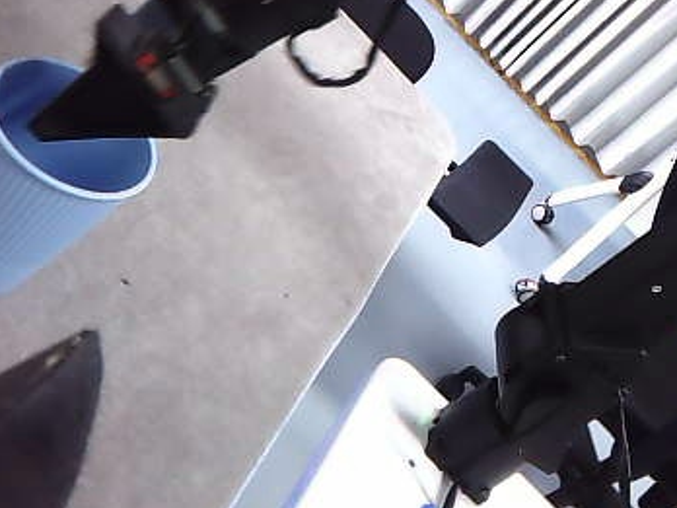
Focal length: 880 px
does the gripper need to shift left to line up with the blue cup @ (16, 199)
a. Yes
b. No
a
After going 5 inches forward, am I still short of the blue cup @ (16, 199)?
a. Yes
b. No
a
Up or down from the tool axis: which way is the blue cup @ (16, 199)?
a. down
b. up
a
